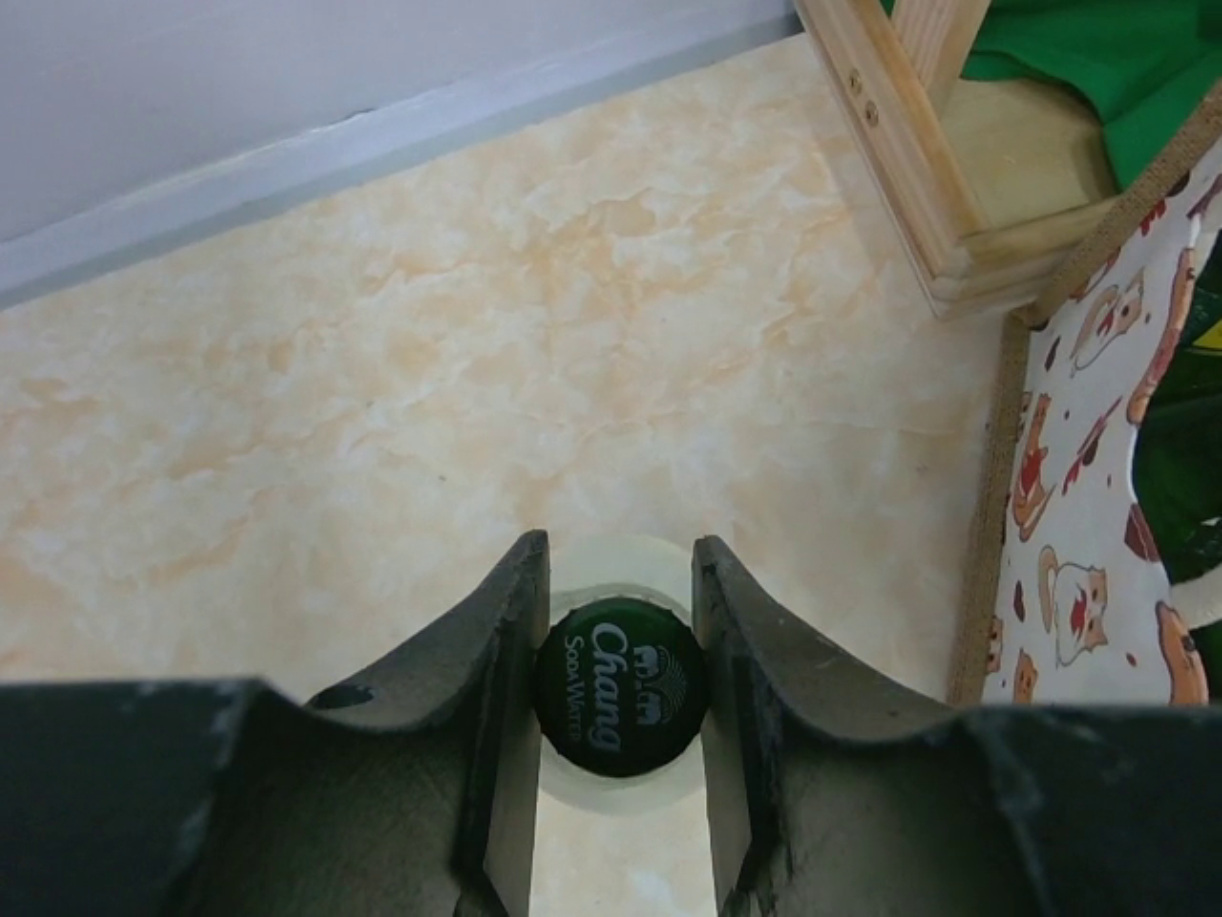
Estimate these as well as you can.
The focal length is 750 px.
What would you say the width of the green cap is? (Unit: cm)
I'd estimate 2.6 cm.
